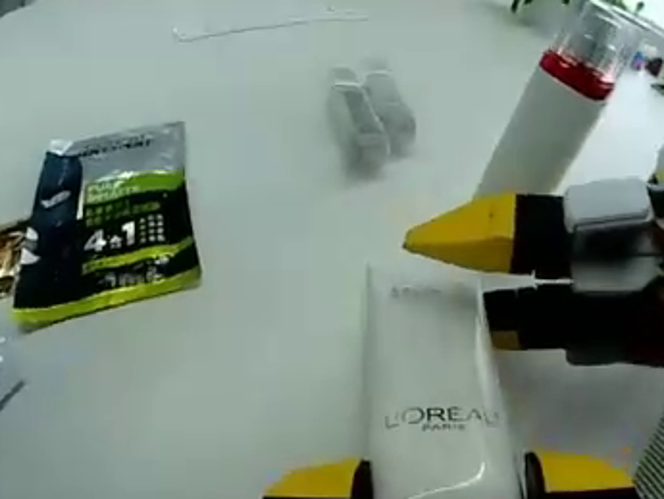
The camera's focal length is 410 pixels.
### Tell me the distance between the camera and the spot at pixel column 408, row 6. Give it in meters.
0.679 meters

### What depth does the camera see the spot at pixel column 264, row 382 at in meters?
0.177 meters

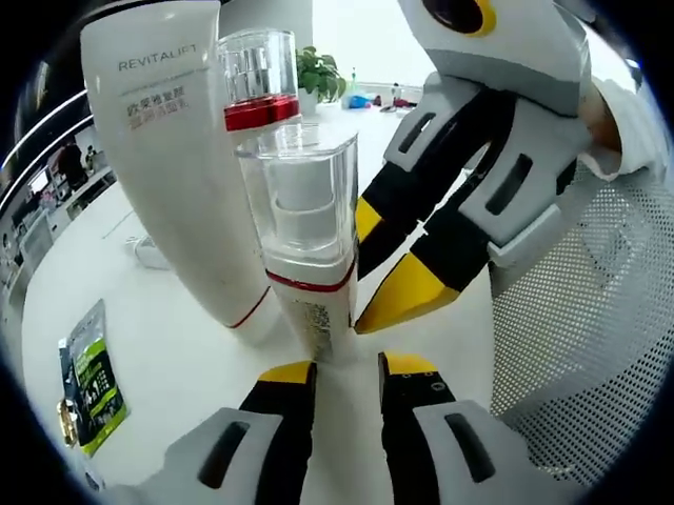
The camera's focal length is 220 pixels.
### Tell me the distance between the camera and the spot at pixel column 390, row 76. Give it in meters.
1.701 meters

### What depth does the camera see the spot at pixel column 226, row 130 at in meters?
0.073 meters

